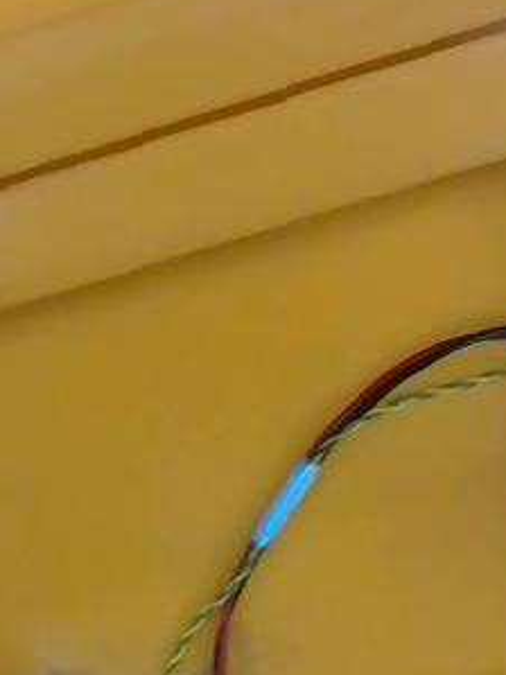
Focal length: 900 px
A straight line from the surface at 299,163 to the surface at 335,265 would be 7.1cm long.
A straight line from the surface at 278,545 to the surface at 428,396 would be 4.9cm long.
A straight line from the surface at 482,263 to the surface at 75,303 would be 8.5cm long.
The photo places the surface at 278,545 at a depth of 20.5cm.
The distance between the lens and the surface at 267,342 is 19.2cm.
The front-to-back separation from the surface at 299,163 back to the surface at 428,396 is 7.8cm.
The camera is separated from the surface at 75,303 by 18.7cm.
